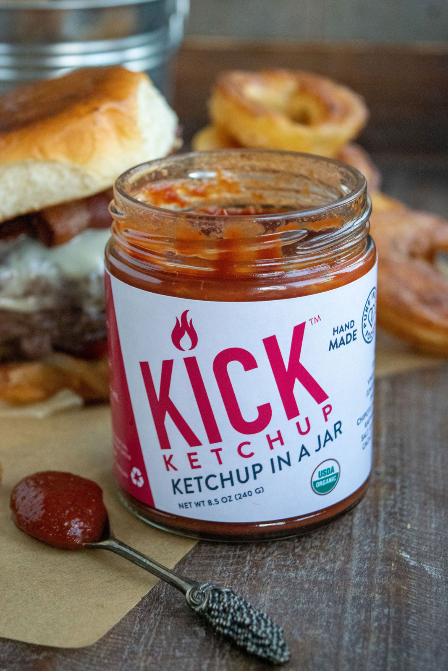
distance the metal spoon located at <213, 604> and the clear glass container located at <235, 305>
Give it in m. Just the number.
0.075
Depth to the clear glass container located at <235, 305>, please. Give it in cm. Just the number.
27.6
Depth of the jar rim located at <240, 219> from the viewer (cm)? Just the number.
27.4
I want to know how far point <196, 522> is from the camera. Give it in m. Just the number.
0.299
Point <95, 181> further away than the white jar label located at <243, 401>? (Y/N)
Y
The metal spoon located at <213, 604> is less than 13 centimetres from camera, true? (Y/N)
N
